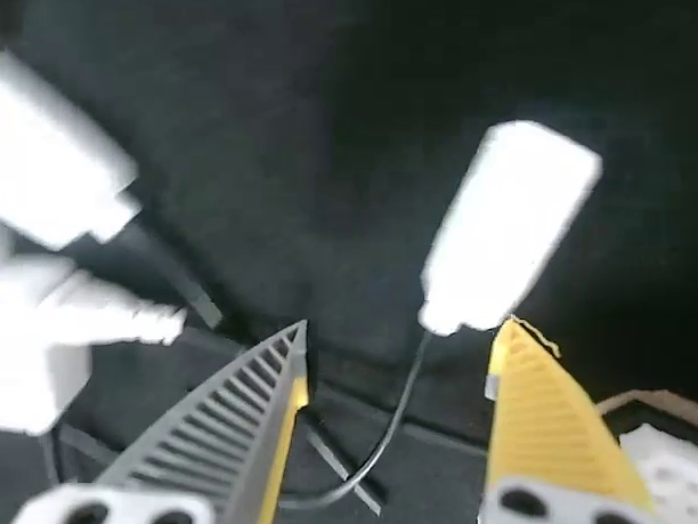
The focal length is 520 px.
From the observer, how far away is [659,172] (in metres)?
0.148

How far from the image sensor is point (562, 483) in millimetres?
81

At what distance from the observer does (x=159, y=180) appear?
0.533ft

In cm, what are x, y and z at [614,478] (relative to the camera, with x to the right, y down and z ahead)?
(4.0, 3.3, 8.0)

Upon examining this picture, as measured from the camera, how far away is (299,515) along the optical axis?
0.665 ft

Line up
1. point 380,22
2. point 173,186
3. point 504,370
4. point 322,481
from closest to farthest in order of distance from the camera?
point 504,370, point 380,22, point 173,186, point 322,481

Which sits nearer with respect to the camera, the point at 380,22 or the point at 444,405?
the point at 380,22

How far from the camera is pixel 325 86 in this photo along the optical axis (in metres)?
0.148

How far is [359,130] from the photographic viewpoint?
0.152 meters

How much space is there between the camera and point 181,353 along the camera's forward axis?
0.602ft

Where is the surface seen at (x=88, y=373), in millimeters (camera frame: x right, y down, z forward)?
(-89, 38, 178)

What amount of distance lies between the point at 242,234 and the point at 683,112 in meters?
0.131

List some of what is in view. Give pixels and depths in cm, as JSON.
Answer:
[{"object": "white socket block", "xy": [508, 224], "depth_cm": 10.7}]

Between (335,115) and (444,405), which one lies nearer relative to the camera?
(335,115)

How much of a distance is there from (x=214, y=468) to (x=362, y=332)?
0.095 metres

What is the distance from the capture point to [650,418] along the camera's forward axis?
0.557ft

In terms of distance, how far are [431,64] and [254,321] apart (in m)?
0.098

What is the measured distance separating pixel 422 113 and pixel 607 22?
0.052 m
